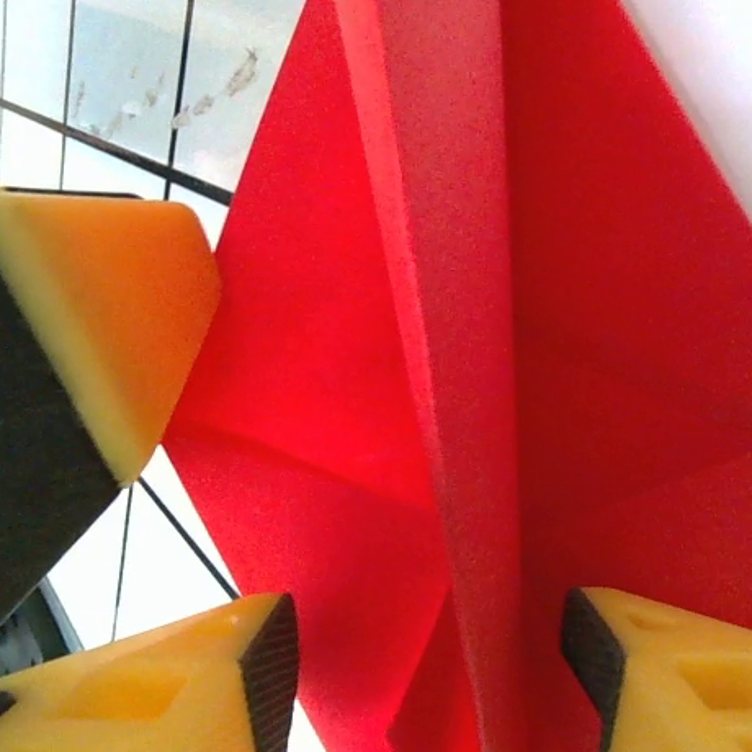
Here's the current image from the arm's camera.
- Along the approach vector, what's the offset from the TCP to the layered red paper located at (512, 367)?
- approx. 1.6 centimetres
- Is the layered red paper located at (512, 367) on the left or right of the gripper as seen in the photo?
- right
